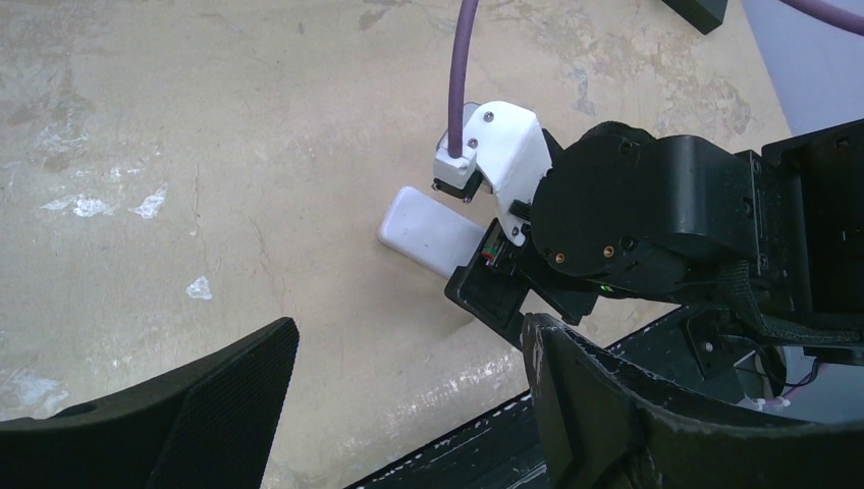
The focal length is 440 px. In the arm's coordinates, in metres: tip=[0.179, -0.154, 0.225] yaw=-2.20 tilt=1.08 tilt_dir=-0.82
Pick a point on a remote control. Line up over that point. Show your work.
Remote control: at (427, 232)
Where the gripper would land: (334, 329)
Error right in the picture ≈ 0.071 m
Error up in the picture ≈ 0.081 m
Picture right, in the arm's axes = (cos(yaw), sin(yaw)) = (cos(-2.20), sin(-2.20)) = (-0.589, -0.808)
Picture up, in the arm's axes = (-sin(yaw), cos(yaw)) = (0.808, -0.589)
Move = error right × picture right + error up × picture up = 0.071 × (-0.589, -0.808) + 0.081 × (0.808, -0.589) = (0.024, -0.105) m
Goal = tip + move = (0.179, -0.154) + (0.024, -0.105) = (0.203, -0.259) m
Distance to move = √(0.024² + (-0.105)²) = 0.108 m
Already lined up (within 0.02 m)? 0.108 ≥ 0.02, so no
